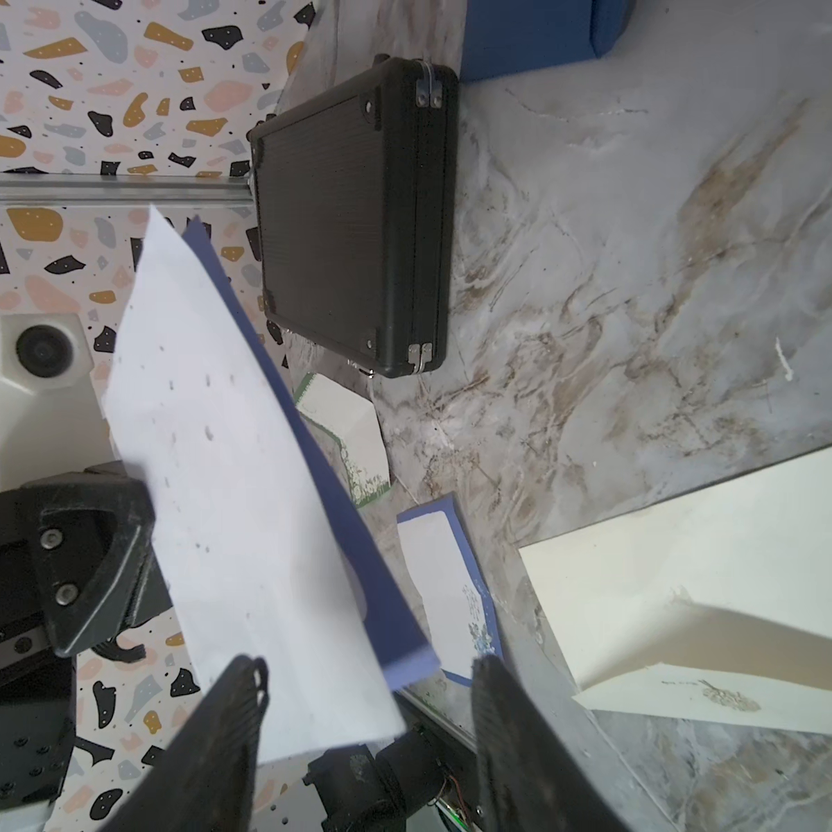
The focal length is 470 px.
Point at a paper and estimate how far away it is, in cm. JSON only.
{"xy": [782, 599], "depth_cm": 21.8}
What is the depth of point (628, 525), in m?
0.28
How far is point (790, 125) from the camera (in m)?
0.19
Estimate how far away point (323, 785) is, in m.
0.48
